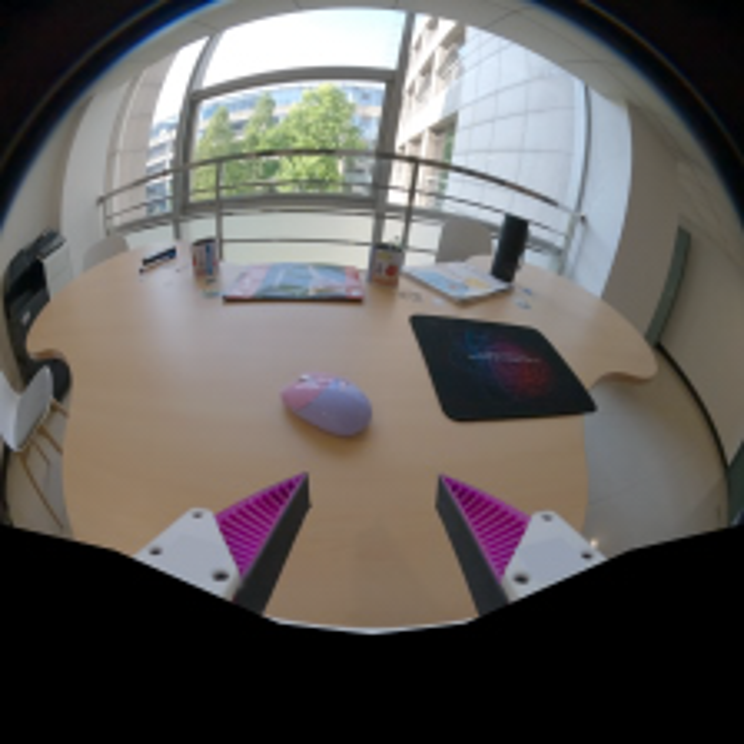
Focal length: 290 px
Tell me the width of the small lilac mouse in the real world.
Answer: 5.5 centimeters
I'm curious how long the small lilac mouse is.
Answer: 8.7 centimeters
